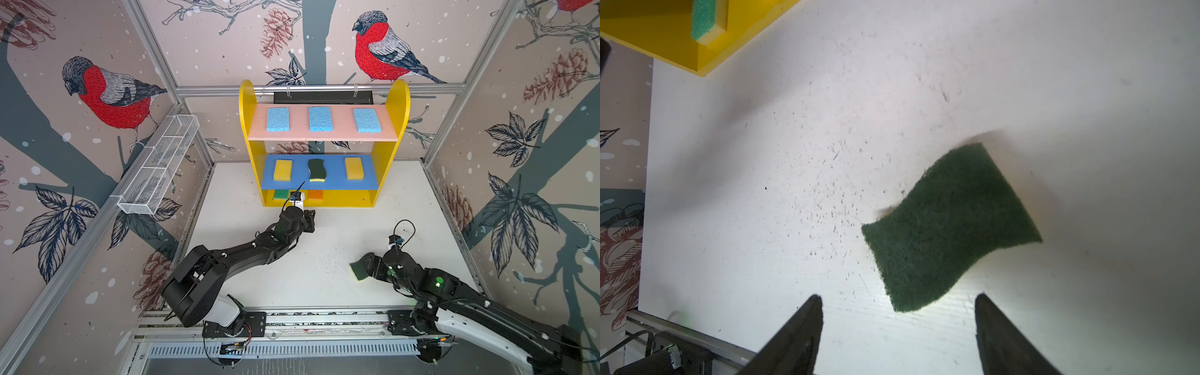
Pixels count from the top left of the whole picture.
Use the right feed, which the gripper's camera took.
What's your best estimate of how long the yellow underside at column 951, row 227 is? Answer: The actual length of the yellow underside at column 951, row 227 is close to 10.9 centimetres.
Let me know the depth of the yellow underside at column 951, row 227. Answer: The distance between the lens and the yellow underside at column 951, row 227 is 13.8 centimetres.
